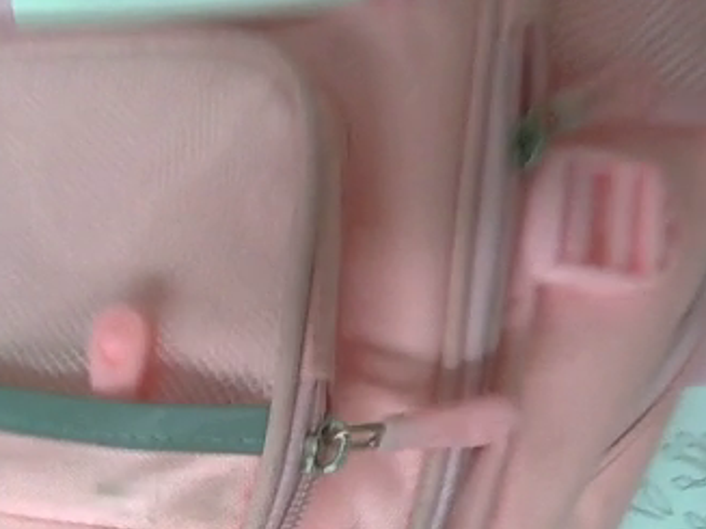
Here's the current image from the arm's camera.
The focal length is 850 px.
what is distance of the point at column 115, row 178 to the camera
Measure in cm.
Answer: About 19.9 cm.
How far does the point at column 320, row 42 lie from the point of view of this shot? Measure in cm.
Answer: About 19.6 cm.
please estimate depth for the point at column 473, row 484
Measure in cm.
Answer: About 18.5 cm.
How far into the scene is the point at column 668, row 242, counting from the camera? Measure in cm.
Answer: About 19.8 cm.
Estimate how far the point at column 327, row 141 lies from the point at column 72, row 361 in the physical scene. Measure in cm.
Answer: About 7.4 cm.
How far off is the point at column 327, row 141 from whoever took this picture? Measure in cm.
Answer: About 18.6 cm.
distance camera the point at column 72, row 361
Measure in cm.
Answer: About 18.8 cm.
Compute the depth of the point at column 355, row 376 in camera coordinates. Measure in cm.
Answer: About 17.7 cm.
